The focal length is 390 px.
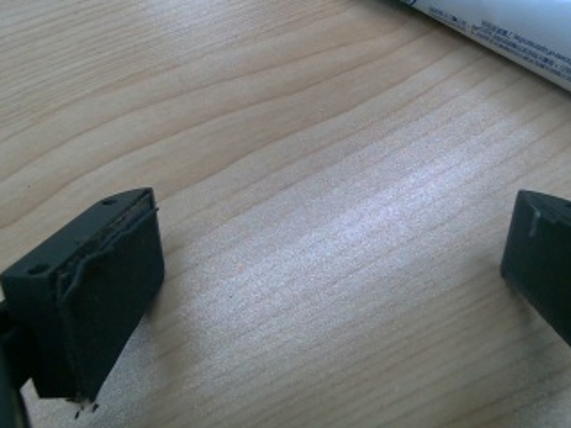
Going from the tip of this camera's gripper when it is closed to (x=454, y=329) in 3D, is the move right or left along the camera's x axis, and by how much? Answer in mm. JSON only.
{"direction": "right", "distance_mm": 26}

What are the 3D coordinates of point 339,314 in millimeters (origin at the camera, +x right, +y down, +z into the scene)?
(14, 26, 98)

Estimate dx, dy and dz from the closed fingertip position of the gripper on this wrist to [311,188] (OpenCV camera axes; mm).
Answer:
(-9, -9, 1)

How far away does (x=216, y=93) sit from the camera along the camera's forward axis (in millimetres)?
126

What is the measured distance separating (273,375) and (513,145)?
0.097 m

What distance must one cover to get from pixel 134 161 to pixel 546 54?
12.9cm

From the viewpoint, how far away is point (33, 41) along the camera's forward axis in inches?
5.40

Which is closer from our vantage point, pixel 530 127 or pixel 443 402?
pixel 443 402

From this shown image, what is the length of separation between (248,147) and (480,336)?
3.23 inches

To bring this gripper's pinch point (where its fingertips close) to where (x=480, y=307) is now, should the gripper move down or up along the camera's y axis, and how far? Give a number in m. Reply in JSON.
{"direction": "down", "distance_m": 0.022}

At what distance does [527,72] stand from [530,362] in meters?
0.095

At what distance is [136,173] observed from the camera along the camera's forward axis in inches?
4.54

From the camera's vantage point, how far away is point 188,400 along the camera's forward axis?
0.300ft

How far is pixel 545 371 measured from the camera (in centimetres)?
9.0

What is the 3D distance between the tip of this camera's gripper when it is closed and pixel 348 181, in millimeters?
12

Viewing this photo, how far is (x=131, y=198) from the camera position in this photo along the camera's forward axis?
83mm

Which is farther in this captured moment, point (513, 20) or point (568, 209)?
point (513, 20)

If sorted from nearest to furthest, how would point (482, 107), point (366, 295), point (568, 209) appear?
point (568, 209)
point (366, 295)
point (482, 107)

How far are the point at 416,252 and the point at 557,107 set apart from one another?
7.2cm

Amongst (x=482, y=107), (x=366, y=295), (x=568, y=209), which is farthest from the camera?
(x=482, y=107)

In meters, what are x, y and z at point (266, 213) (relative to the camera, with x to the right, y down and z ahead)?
(-0.005, 0.000, 0.109)

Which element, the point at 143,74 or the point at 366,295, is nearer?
the point at 366,295

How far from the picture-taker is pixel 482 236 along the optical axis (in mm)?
104

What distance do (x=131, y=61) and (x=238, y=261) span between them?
0.080 m

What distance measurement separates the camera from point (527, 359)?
0.301 ft

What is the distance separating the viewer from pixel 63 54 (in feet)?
0.440

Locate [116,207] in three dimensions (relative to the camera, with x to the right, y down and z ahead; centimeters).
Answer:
(-3.3, -0.1, 7.9)
